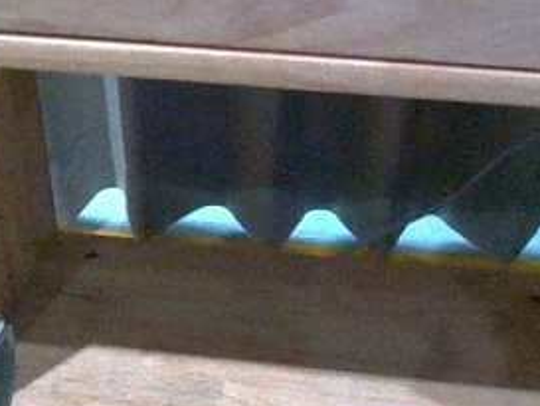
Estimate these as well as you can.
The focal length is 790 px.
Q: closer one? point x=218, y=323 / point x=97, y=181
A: That would be point x=218, y=323.
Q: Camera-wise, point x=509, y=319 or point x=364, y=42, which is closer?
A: Point x=364, y=42 is nearer.
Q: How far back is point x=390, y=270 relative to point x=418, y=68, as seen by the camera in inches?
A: Around 19.4 inches deeper.
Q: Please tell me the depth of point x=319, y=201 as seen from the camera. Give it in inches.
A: Point x=319, y=201 sits about 36.0 inches away.
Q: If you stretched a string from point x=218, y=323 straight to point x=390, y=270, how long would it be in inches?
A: Roughly 8.5 inches.
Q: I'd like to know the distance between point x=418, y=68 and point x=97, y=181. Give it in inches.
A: Around 24.2 inches, point to point.
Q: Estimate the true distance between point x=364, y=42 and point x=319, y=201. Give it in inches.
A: ~20.7 inches
